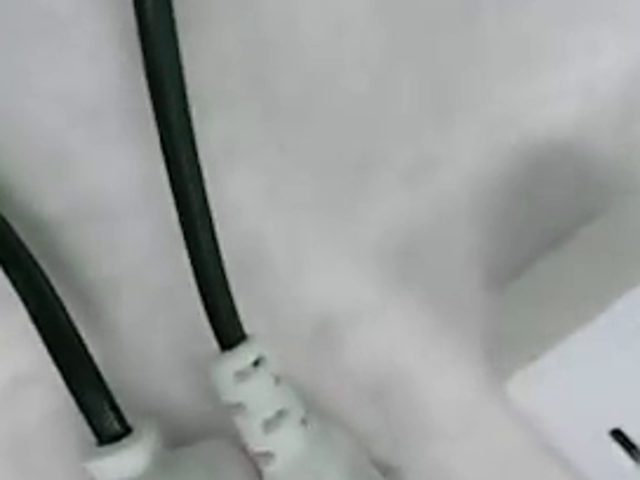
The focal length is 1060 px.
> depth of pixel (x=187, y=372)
around 16.1 centimetres
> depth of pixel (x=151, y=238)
around 15.4 centimetres
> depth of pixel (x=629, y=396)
around 13.2 centimetres
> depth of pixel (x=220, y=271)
around 14.7 centimetres
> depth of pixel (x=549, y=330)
around 13.4 centimetres
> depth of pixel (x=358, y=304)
around 15.4 centimetres
